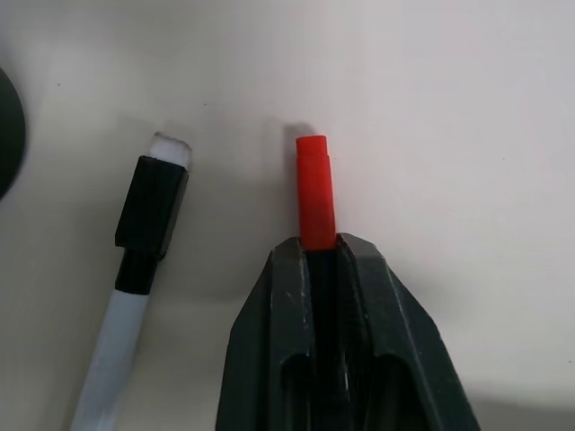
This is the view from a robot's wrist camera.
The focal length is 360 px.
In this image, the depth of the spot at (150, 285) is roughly 97 millimeters.
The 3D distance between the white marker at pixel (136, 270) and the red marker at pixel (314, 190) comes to 53 millimeters.
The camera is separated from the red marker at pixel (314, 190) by 96 millimeters.
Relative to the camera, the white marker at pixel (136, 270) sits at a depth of 95 millimeters.
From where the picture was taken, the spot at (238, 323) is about 66 millimeters away.
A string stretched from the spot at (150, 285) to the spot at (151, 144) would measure 41 millimeters.
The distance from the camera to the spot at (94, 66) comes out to 104 millimeters.
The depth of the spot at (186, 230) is 101 millimeters.
